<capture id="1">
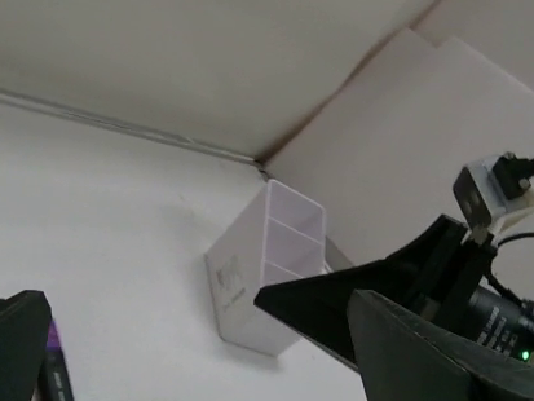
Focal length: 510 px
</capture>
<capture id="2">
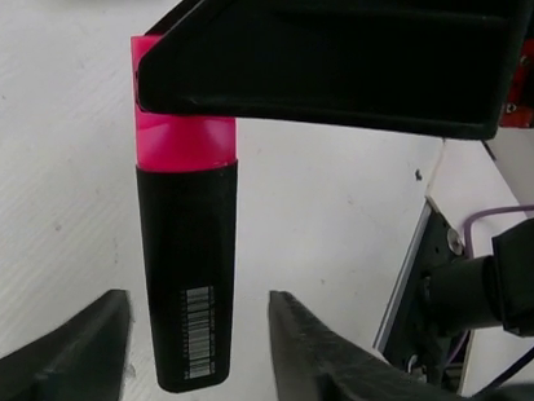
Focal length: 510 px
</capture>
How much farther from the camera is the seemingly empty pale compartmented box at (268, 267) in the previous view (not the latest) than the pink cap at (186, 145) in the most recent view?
438mm
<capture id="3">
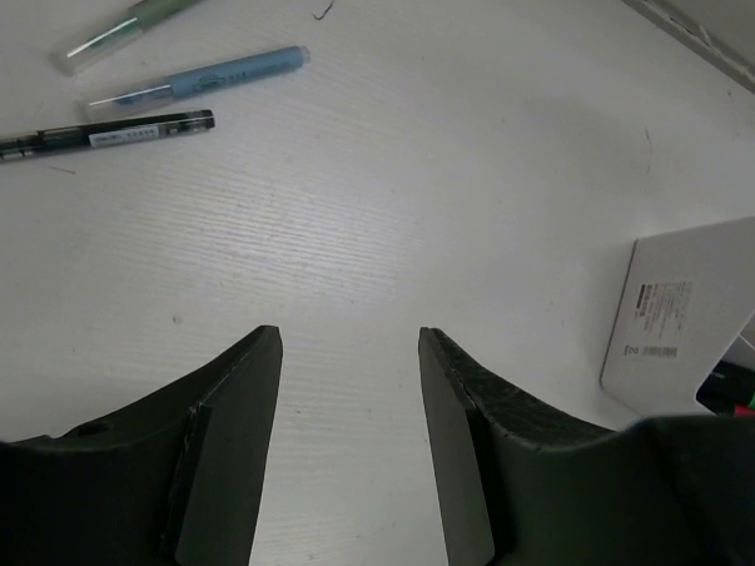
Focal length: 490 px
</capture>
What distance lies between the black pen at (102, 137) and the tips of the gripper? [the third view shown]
155mm
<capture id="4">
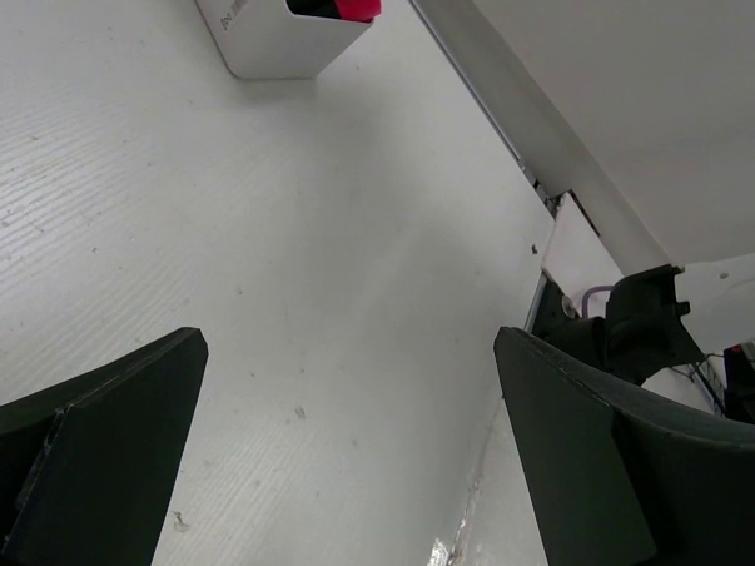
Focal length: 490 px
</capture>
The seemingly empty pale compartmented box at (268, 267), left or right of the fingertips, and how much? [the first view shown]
right: 64mm
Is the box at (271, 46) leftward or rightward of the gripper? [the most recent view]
left
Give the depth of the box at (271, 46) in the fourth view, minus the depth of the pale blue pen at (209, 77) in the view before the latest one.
85mm
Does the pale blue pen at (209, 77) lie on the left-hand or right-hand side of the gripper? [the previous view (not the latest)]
left
